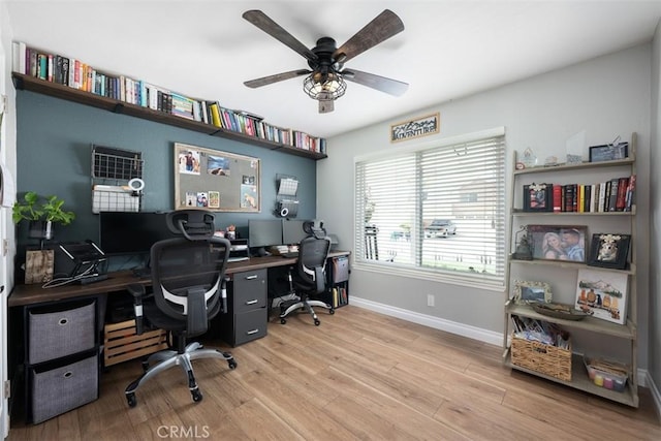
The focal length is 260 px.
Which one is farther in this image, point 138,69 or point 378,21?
point 138,69

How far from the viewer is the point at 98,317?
1.70 meters

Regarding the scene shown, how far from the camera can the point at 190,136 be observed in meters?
2.80

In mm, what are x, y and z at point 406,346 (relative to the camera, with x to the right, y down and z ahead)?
(710, 1178, 2439)

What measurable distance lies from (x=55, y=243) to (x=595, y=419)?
12.7ft

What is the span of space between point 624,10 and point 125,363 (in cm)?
423

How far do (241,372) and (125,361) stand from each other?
1.00 metres

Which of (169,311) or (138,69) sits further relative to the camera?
(138,69)

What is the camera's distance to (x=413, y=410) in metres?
1.62

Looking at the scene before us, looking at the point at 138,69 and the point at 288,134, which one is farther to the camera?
the point at 288,134

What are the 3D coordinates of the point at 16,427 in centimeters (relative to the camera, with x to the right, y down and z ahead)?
(-174, 114, 144)

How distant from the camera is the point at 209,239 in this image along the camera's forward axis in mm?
1724

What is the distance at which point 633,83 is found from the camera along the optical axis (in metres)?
1.87

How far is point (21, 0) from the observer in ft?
4.84

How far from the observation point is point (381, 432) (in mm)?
1452

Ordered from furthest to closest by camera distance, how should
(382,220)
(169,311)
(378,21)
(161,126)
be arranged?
1. (382,220)
2. (161,126)
3. (169,311)
4. (378,21)

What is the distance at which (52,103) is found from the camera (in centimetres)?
207

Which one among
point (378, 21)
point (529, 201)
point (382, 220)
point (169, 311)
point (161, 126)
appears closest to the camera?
point (378, 21)

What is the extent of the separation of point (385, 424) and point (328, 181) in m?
3.09

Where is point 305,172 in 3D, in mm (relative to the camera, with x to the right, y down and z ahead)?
(-391, -733, 4027)

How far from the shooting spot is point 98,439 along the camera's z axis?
138cm

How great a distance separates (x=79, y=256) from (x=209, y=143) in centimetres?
161

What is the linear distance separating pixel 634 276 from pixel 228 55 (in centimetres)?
321
